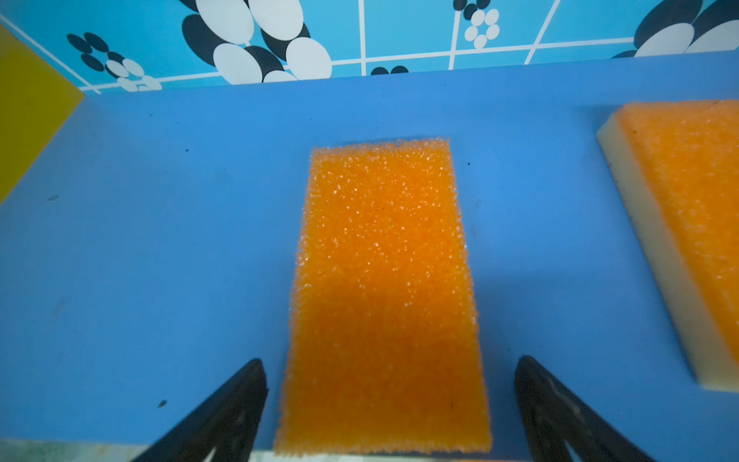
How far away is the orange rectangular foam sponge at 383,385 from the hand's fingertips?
0.9 cm.
